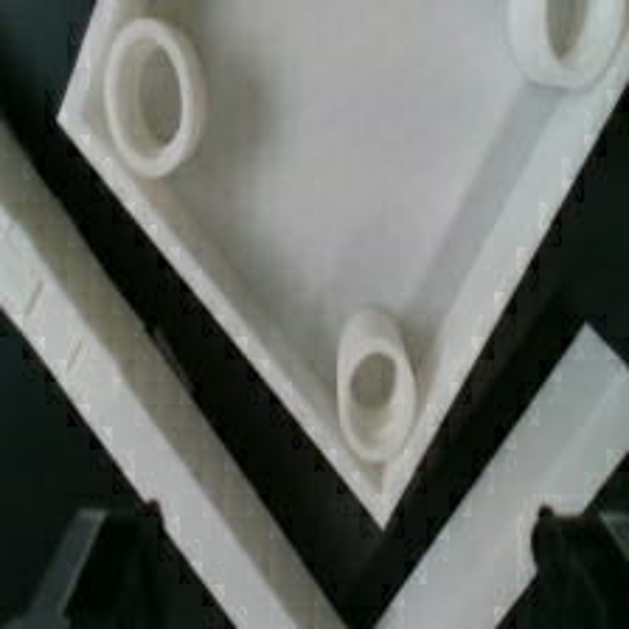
distance from camera to the panel @ 324,197? Use a full sentence. Answer "not visible" if you can't see it.

The z-distance from the camera to the panel @ 324,197 is 7.9 inches.

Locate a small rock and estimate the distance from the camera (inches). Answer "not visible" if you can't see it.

not visible

